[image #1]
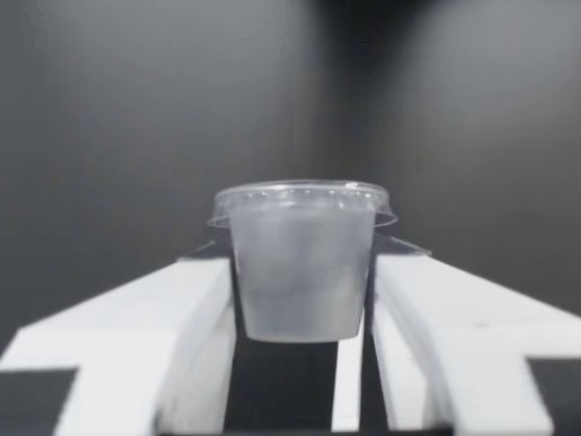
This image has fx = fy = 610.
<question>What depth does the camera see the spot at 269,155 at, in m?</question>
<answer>about 0.260 m</answer>
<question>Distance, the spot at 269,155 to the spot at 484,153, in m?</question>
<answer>about 0.090 m</answer>
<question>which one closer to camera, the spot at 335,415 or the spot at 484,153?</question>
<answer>the spot at 335,415</answer>
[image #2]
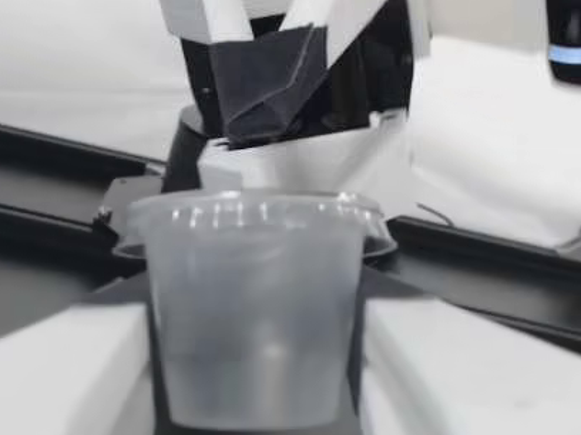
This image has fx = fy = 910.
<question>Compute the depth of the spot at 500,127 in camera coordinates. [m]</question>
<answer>about 0.867 m</answer>
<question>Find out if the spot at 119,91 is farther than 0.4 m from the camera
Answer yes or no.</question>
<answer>yes</answer>
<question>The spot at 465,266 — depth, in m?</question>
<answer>about 0.740 m</answer>
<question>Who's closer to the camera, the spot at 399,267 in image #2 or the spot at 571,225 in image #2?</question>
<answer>the spot at 399,267 in image #2</answer>
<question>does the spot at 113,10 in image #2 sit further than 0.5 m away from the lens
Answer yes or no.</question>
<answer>yes</answer>
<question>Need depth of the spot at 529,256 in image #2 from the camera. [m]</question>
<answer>about 0.767 m</answer>
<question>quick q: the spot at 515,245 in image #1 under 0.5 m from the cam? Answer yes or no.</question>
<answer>yes</answer>
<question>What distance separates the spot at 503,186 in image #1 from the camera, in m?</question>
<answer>about 0.244 m</answer>
